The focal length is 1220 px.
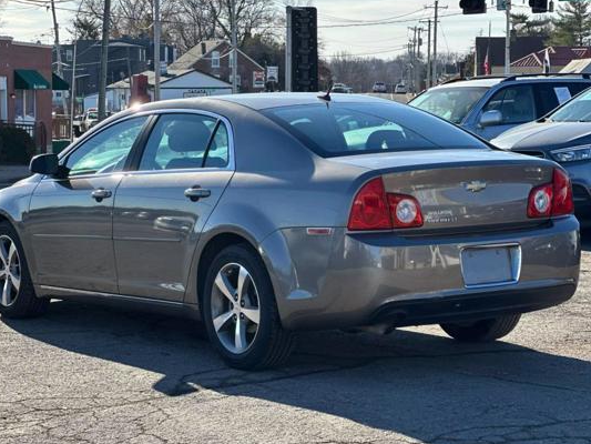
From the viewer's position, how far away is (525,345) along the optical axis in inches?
301

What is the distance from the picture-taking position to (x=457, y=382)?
6.61 m

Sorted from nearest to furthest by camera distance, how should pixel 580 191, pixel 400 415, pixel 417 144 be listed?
pixel 400 415 → pixel 417 144 → pixel 580 191

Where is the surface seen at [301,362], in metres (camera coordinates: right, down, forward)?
(0.03, 0.83, 7.20)

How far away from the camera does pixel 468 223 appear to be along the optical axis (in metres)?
6.57

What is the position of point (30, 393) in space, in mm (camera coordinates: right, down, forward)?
(-1423, 920, 6550)

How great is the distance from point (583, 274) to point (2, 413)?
5.98 m

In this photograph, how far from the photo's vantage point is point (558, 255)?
269 inches

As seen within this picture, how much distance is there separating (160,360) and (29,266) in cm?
170

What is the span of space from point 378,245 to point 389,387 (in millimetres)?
789

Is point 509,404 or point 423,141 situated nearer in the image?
point 509,404

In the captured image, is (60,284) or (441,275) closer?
(441,275)

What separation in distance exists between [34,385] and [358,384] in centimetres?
179

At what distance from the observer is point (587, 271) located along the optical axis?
10.8m

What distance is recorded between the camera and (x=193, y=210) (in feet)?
23.5

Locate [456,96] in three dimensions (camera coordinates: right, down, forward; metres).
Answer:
(2.18, -1.71, 16.52)

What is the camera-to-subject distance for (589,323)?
8339 mm

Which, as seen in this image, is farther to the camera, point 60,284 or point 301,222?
point 60,284

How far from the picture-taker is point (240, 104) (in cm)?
744

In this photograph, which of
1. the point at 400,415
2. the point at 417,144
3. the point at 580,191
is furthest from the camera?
the point at 580,191

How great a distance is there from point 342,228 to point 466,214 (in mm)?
709

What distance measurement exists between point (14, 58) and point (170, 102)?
41168 millimetres

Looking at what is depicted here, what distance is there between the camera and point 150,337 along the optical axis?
8.11 meters
